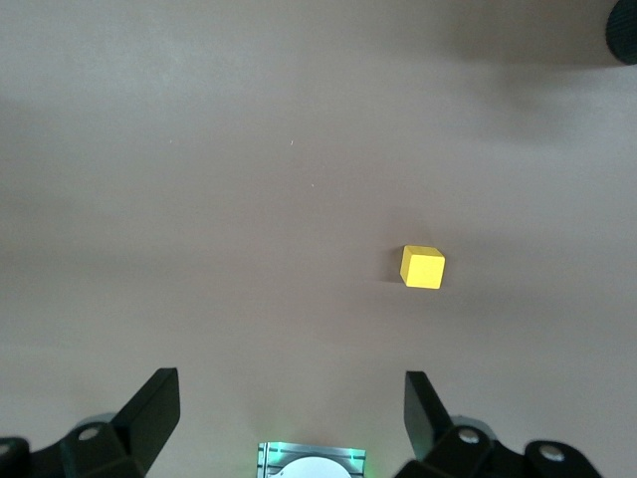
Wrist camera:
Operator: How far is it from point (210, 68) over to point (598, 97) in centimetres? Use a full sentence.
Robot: Point (210, 68) and point (598, 97) sit about 54.1 centimeters from each other.
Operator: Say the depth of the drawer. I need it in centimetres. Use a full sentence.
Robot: I'd need a view that shows the drawer, and this one doesn't.
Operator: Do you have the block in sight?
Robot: Yep.
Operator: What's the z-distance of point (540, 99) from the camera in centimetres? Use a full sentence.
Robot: Point (540, 99) is at a depth of 53.4 centimeters.
